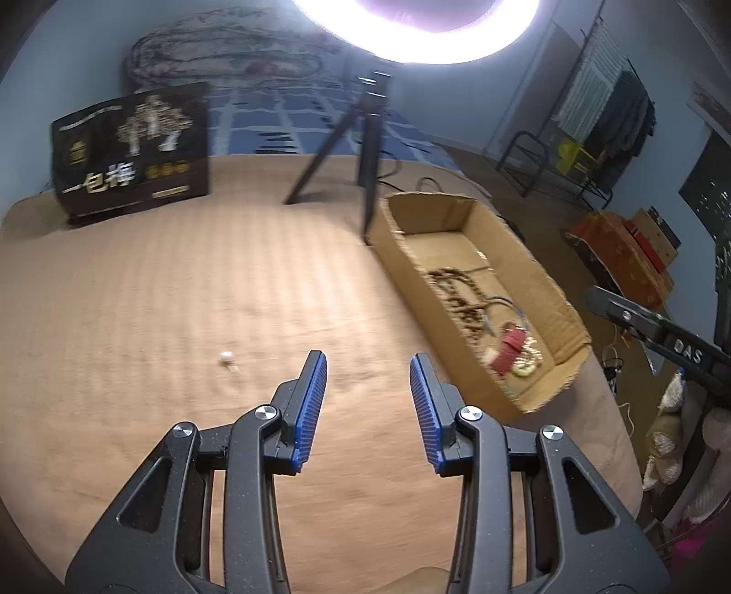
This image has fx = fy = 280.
Seen from the camera, the point at x=339, y=134 lies at a depth of 0.291m.
Seen from the camera, the point at x=485, y=120 lies at a depth of 1.613m.
Seen from the camera, the point at x=274, y=211 lies at a depth of 0.331m.
Seen from the camera, the point at x=532, y=250 lies at a depth of 1.145m.
Seen from the camera, the point at x=207, y=219 lies at a depth of 0.292m.
Seen from the camera, the point at x=454, y=457 lies at a depth of 0.064m.
